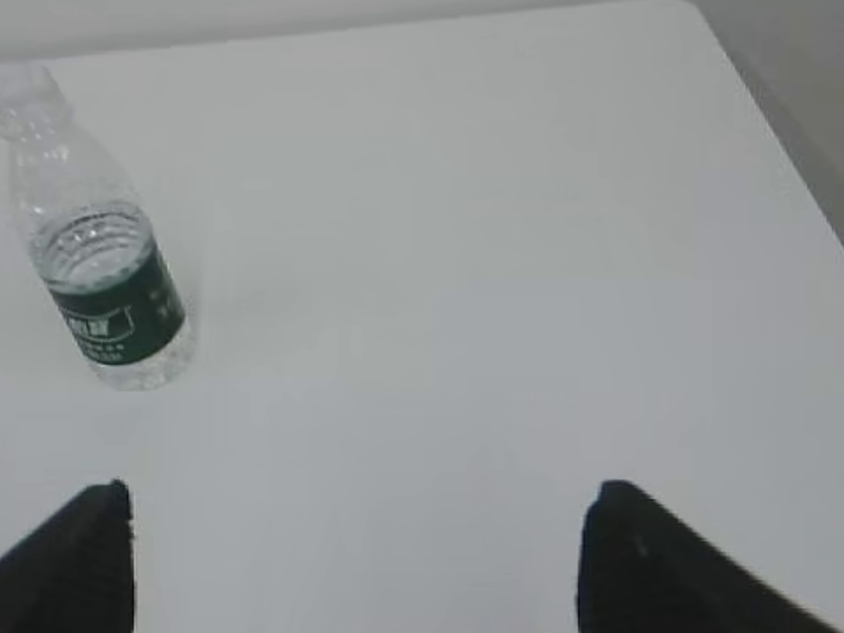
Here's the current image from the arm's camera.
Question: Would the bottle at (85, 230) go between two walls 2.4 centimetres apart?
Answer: nope

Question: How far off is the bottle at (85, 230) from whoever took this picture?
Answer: It's about 392 millimetres away.

